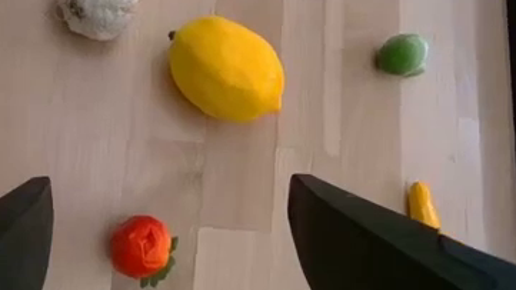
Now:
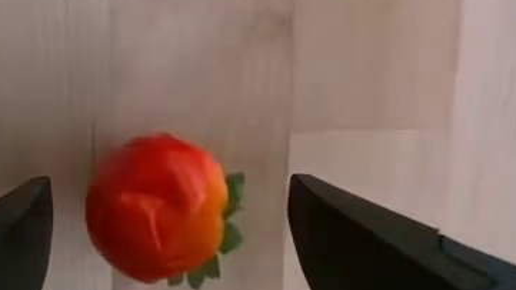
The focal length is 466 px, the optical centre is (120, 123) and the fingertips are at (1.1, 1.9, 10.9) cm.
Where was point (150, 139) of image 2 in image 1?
[142, 216]
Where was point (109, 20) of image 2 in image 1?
[124, 165]
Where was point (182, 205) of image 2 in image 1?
[153, 242]
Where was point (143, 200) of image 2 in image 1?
[138, 238]
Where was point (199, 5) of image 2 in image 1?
[163, 164]
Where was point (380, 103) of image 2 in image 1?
[240, 217]
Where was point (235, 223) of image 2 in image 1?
[173, 256]
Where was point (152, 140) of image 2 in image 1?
[142, 217]
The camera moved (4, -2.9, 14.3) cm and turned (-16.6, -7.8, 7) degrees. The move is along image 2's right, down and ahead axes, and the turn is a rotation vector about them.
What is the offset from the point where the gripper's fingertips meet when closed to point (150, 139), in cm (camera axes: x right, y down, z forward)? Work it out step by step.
Same point in image 1: (142, 216)
Lens distortion: small
Without the rotation = (142, 216) rotated by (16.6, 7.8, -7) degrees = (209, 73)
Disparity in y = 73 - 139 = -66 px
Pixels from centre = 73 - 123 = -50 px
Depth = (focal length * move down - pixels from centre * move ahead) / disparity = (466 * (-2.9) - (-50) * 14.3) / (-66) = (-1351.4 - (-715)) / (-66) = -636.4 / (-66) = 9.6 cm
Right of the camera = (x - centre x) * depth / focal length = (150 - 120) * 9.6 / 466 = 0.6 cm
Down from the camera = (y - centre y) * depth / focal length = (139 - 123) * 9.6 / 466 = 0.3 cm
Offset = (right, down, depth) - fingertips = (0.6, 0.3, 9.6) - (1.1, 1.9, 10.9) = (-0.5, -1.6, -1.3) cm
Between the fingers? no
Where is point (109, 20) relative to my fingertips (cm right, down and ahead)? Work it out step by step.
Same point in image 1: (124, 165)
Lens distortion: small
Without the rotation = (124, 165) rotated by (16.6, 7.8, -7) degrees = (186, 24)
Disparity in x = 186 - 109 = 77 px
Pixels from centre = 186 - 120 = 66 px
Depth = (focal length * move right - pixels from centre * move ahead) / disparity = (466 * 4 - 66 * 14.3) / 77 = (1864 - 943.8) / 77 = 920.2 / 77 = 12.0 cm
Right of the camera = (x - centre x) * depth / focal length = (109 - 120) * 12.0 / 466 = -0.3 cm
Down from the camera = (y - centre y) * depth / focal length = (20 - 123) * 12.0 / 466 = -2.7 cm
Offset = (right, down, depth) - fingertips = (-0.3, -2.7, 12.0) - (1.1, 1.9, 10.9) = (-1.4, -4.6, 1.1) cm
Between the fingers? no
